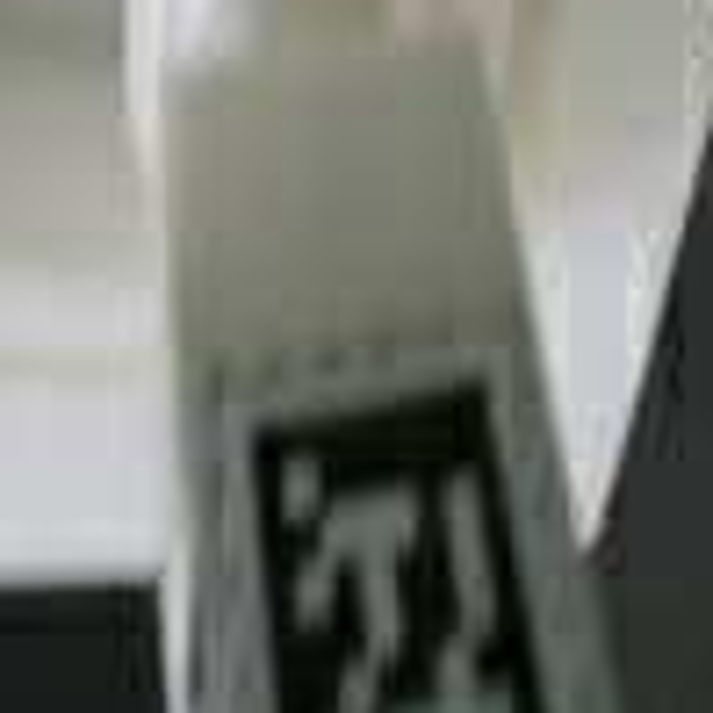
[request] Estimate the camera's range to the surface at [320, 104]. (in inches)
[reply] 3.9 inches.
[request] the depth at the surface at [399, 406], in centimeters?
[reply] 9.0 centimeters.
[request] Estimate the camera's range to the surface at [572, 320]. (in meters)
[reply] 0.147 meters.
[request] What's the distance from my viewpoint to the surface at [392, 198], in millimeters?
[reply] 97 millimeters.
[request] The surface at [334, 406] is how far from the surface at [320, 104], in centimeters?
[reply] 1.7 centimeters.
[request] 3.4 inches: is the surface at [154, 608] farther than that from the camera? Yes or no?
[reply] Yes.
